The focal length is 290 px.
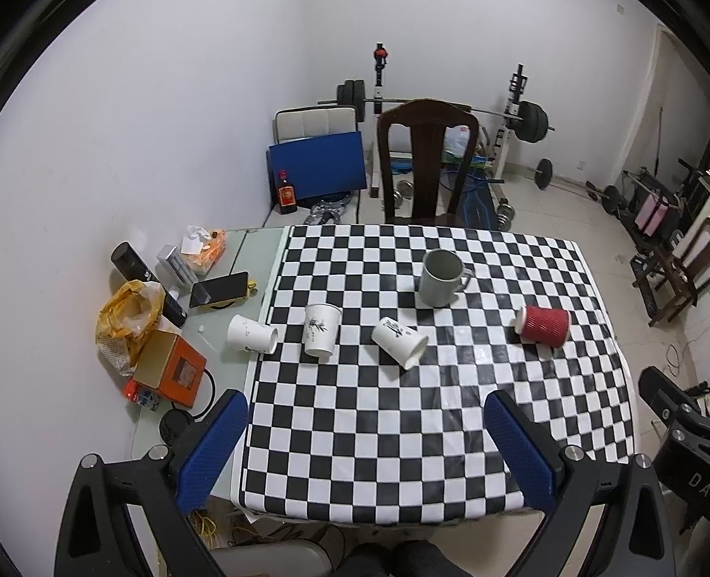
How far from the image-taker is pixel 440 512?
1.124 feet

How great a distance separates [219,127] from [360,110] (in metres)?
1.174

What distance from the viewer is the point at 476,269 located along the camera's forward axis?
0.632 m

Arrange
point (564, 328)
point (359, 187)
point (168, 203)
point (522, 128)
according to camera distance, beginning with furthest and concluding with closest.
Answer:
point (522, 128) > point (359, 187) > point (168, 203) > point (564, 328)

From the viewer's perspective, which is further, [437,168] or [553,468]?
[437,168]

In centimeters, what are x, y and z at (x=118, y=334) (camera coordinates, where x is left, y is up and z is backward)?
(41.3, -7.1, -37.2)

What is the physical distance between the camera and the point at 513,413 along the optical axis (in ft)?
0.294

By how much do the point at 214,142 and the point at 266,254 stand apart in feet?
1.417

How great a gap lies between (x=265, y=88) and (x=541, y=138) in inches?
68.62

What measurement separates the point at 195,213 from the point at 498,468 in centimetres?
92.9

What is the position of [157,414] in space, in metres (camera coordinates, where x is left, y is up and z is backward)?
(0.421, -0.255, -0.458)

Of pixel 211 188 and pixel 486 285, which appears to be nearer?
pixel 486 285

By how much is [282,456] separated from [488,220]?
5.431 feet

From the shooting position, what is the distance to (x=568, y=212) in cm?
187.9

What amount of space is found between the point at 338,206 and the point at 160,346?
0.976 m

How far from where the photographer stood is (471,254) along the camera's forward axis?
26.00 inches

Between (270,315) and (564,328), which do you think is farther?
(270,315)

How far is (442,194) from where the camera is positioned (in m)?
1.805

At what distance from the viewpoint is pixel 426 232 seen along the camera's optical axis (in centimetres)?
71.2

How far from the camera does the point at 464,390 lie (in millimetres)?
468

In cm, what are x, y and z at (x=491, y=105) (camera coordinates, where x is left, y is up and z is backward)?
(-103.0, 143.1, -171.1)

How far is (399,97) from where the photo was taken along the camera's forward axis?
1785 mm

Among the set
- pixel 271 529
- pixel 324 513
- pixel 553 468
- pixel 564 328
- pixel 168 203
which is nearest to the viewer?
pixel 553 468
